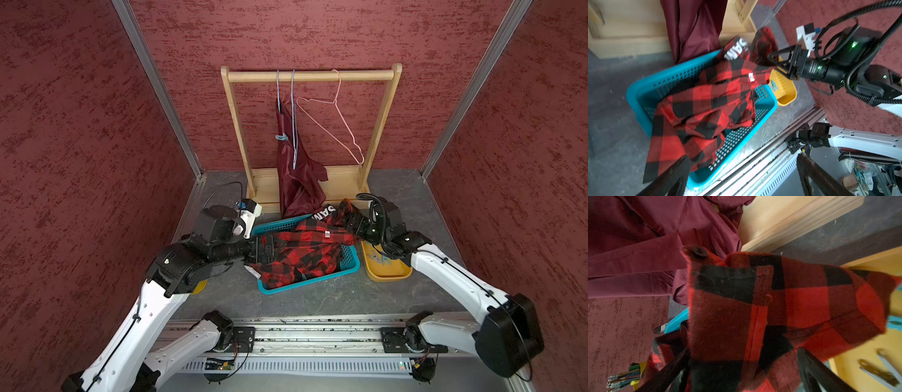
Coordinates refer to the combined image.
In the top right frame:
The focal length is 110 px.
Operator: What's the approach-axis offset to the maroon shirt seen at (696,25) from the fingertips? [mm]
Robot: about 271 millimetres
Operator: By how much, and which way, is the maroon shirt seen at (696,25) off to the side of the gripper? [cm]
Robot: left: 12.2 centimetres
